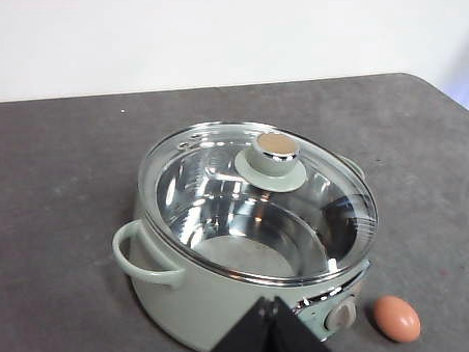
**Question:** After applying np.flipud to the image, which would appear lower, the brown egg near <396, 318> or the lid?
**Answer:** the lid

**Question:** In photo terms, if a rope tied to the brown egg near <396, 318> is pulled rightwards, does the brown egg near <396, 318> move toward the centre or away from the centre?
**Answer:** away from the centre

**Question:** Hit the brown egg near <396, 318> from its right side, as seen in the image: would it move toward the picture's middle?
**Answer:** yes

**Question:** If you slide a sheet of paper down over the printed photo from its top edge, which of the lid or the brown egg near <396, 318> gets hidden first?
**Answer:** the lid

